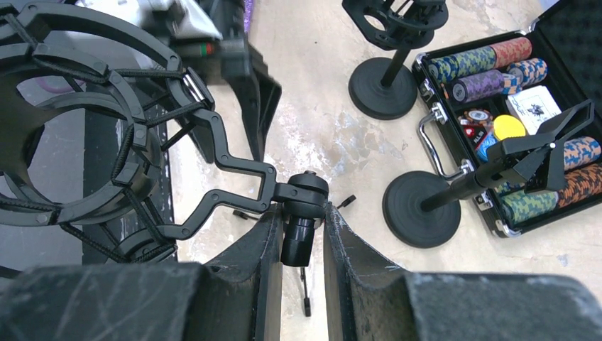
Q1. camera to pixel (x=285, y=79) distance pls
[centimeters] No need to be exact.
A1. 49

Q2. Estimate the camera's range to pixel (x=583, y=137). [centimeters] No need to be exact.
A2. 46

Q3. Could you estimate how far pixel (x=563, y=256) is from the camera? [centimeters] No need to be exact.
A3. 43

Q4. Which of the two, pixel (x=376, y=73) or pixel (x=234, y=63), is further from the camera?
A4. pixel (x=376, y=73)

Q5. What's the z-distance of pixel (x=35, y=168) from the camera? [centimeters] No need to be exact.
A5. 42

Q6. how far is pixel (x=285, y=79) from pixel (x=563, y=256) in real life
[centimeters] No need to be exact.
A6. 49

